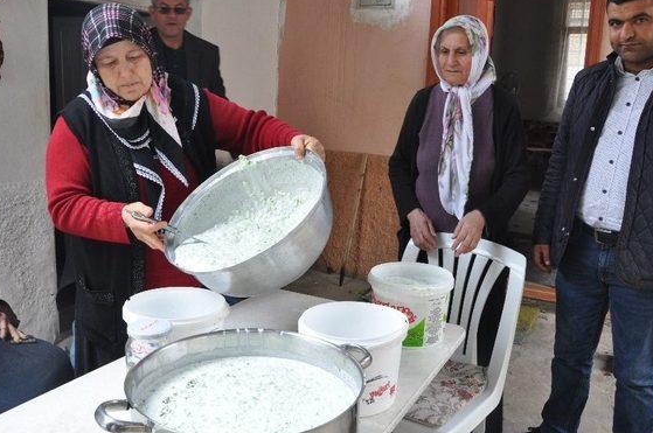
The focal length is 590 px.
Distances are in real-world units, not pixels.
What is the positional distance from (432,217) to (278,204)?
3.22 feet

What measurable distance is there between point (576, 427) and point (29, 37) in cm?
277

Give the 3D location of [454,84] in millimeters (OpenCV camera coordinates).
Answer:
(492, -506, 2222)

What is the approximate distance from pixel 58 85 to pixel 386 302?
220cm

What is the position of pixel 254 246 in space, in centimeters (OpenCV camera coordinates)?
(-16, 7, 129)

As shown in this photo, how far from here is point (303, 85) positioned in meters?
4.37

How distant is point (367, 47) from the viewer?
4.11 metres

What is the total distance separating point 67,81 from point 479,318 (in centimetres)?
223

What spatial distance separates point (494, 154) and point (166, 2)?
1991 millimetres

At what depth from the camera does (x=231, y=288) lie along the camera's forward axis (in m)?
1.25

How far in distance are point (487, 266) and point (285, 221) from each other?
1044 millimetres

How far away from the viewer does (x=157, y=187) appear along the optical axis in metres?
1.66

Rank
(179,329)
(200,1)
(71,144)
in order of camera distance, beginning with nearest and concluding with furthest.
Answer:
(179,329) < (71,144) < (200,1)

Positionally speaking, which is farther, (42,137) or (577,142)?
(42,137)

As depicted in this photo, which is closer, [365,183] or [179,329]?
[179,329]

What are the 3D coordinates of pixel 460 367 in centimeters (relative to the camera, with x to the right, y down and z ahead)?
(45, 51, 198)

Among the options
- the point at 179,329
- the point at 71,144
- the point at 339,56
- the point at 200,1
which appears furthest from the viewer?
the point at 339,56

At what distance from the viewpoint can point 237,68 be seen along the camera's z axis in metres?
3.88

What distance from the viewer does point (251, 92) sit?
408 cm

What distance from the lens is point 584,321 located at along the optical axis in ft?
7.03

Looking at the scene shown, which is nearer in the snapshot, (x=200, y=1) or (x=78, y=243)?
(x=78, y=243)

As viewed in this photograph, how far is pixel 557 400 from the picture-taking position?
7.41ft

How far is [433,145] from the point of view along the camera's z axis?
2.27 metres
